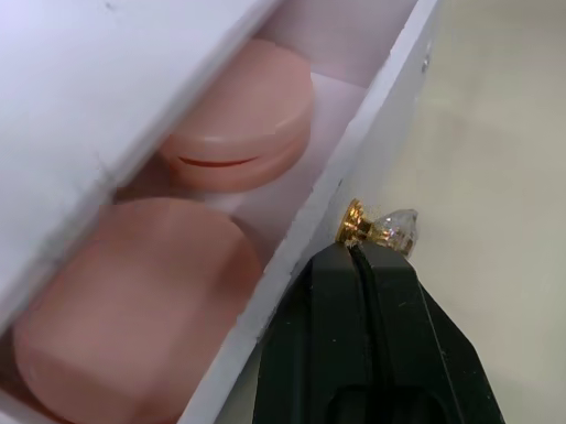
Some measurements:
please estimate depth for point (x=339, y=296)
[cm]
around 6.7 cm
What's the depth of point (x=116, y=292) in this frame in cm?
around 10.5 cm
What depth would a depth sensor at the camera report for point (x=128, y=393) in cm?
around 8.8 cm
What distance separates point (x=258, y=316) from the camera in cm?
around 7.0 cm
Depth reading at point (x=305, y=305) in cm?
around 7.0 cm
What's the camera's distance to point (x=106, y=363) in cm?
around 9.8 cm
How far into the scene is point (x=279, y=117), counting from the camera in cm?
around 12.7 cm
